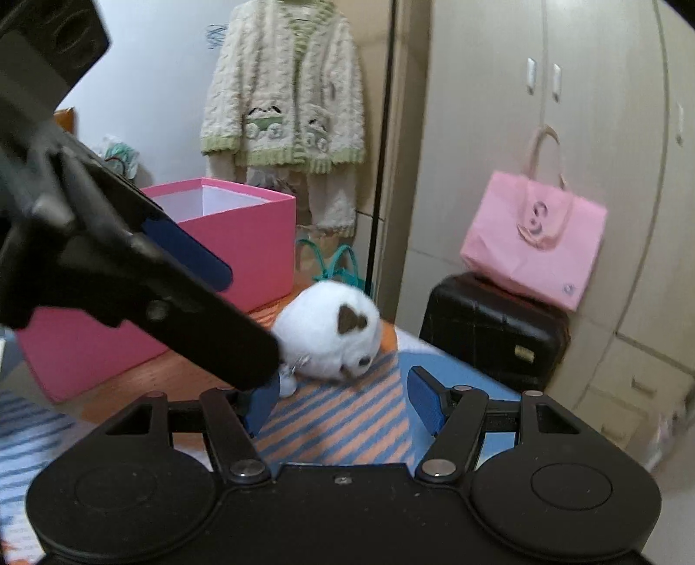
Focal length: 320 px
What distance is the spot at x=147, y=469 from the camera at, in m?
0.049 meters.
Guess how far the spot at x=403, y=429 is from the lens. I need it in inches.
About 8.2 inches.
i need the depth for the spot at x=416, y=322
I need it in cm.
The depth is 108.6 centimeters.
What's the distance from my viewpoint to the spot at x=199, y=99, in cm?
It's 119.0 centimeters away.
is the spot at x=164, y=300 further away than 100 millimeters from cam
Nope
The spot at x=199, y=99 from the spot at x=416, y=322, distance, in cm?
Close to 137.6 centimeters.
